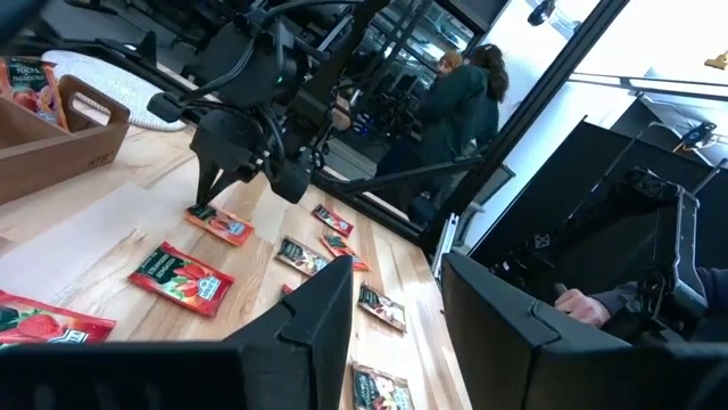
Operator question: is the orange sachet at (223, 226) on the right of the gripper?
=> no
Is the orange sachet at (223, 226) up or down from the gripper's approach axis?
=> For pointing at the orange sachet at (223, 226), the required vertical shift in gripper coordinates is down.
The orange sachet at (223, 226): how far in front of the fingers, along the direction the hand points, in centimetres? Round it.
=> Projected onto the approach axis, the distance from the fingertips to the orange sachet at (223, 226) comes to 31 cm.
